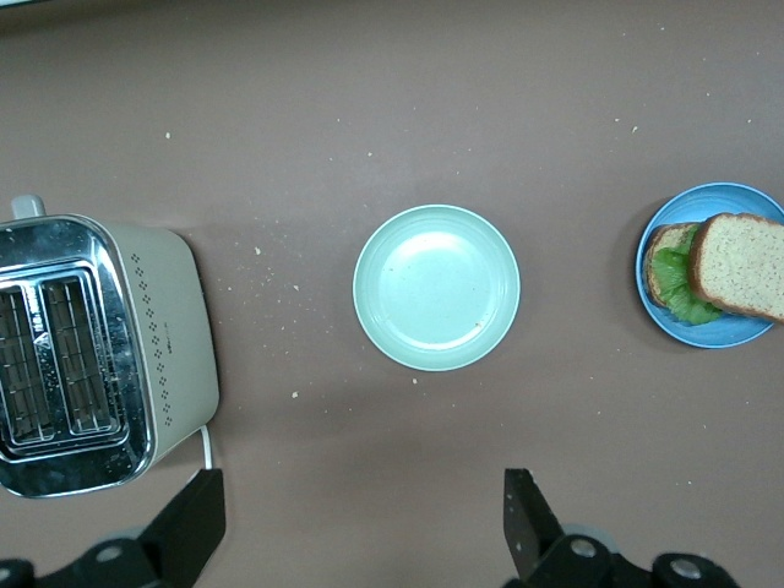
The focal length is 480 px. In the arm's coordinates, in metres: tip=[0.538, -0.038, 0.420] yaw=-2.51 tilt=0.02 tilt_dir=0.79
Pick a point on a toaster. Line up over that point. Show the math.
Toaster: pixel (110, 374)
Going straight down, the gripper lands at: (394, 319)
Offset right in the image ≈ -0.244 m
Offset up in the image ≈ -0.022 m
Image right, in the arm's axes = (cos(yaw), sin(yaw)) = (cos(-2.51), sin(-2.51)) = (-0.807, -0.590)
Image up, in the arm's axes = (-sin(yaw), cos(yaw)) = (0.590, -0.807)
Move = offset right · image right + offset up · image up = -0.244 · (-0.807, -0.590) + (-0.022) · (0.590, -0.807) = (0.184, 0.162) m
New position = tip + move = (0.538, -0.038) + (0.184, 0.162) = (0.722, 0.124) m
Distance to move = √(0.184² + 0.162²) = 0.245 m
Already lined up (within 0.02 m)? 0.245 ≥ 0.02, so no
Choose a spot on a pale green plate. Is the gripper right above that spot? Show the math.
Pale green plate: pixel (436, 276)
Going straight down, the gripper lands at: (394, 319)
Offset right in the image ≈ 0.051 m
Offset up in the image ≈ 0.052 m
Image right, in the arm's axes = (cos(yaw), sin(yaw)) = (cos(-2.51), sin(-2.51)) = (-0.807, -0.590)
Image up, in the arm's axes = (-sin(yaw), cos(yaw)) = (0.590, -0.807)
Move = offset right · image right + offset up · image up = 0.051 · (-0.807, -0.590) + 0.052 · (0.590, -0.807) = (-0.010, -0.072) m
New position = tip + move = (0.538, -0.038) + (-0.010, -0.072) = (0.528, -0.110) m
Distance to move = √((-0.010)² + (-0.072)²) = 0.073 m
Lined up (within 0.02 m)? 0.073 ≥ 0.02, so no
